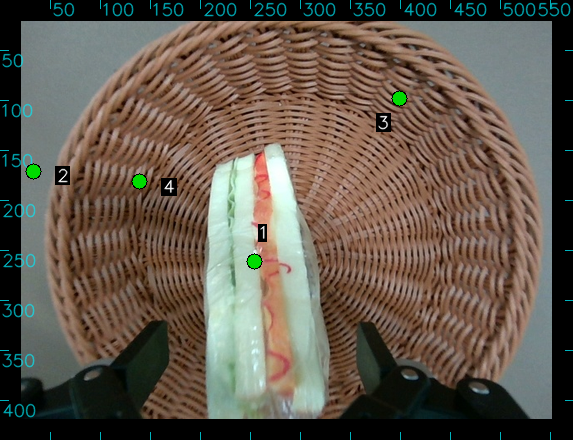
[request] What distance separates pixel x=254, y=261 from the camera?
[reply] 150 mm
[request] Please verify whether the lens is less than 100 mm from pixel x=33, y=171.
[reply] No
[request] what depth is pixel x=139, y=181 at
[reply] 221 mm
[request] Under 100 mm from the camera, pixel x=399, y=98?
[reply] No
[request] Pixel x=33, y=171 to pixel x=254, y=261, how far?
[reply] 204 mm
